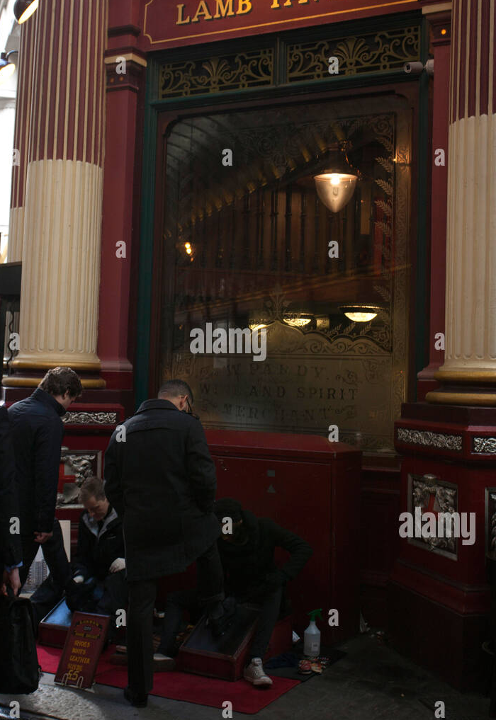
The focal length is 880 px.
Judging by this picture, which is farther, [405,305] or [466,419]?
[405,305]

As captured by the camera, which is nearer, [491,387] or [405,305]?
[491,387]

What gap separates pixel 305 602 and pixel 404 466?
1.15 meters

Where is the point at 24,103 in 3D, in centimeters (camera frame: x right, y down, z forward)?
(-231, -266, 905)

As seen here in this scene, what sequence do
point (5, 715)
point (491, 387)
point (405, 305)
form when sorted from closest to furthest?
point (5, 715), point (491, 387), point (405, 305)

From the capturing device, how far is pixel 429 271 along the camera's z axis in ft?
21.4

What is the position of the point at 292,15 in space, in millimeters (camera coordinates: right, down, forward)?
(351, -2738, 7020)

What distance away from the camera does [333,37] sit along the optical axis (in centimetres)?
698

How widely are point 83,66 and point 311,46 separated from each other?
1.95 m

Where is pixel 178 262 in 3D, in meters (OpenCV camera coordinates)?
(-0.61, -0.87, 7.75)

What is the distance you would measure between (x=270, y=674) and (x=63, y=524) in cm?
207

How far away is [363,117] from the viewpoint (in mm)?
6979

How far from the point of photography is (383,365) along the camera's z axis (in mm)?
6788

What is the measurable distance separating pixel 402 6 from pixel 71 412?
13.3ft

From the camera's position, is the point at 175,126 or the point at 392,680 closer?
the point at 392,680

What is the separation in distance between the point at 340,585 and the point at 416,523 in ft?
2.24

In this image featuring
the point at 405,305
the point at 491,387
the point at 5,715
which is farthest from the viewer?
the point at 405,305

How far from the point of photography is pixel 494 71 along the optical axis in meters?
5.74

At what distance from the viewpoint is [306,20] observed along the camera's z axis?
22.8ft

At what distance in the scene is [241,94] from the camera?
7345 millimetres

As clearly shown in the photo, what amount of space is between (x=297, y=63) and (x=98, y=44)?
1762mm

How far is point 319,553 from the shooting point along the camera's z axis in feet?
19.5

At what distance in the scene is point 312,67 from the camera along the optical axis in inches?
278
